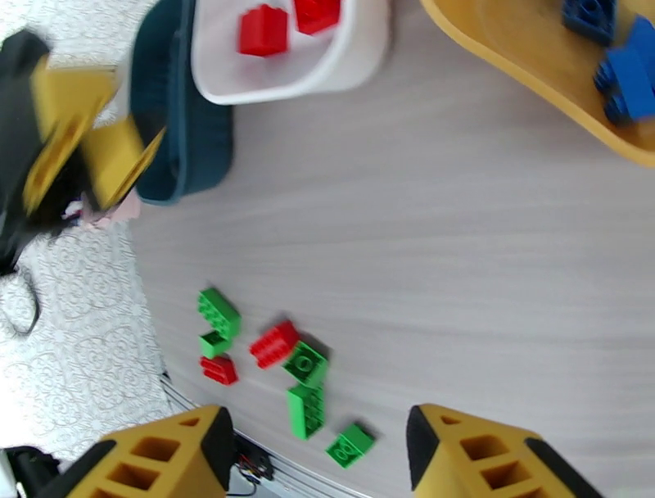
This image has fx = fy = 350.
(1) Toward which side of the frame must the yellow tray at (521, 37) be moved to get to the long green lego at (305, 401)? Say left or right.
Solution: left
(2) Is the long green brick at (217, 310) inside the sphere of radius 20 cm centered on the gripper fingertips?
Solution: no
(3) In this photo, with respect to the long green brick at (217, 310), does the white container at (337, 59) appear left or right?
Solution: right
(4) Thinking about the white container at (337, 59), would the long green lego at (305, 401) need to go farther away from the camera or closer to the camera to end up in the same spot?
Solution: closer
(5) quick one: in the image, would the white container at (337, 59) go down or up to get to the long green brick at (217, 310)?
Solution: down
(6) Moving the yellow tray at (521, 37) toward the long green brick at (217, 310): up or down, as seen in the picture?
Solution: down
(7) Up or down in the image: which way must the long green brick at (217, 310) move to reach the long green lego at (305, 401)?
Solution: down
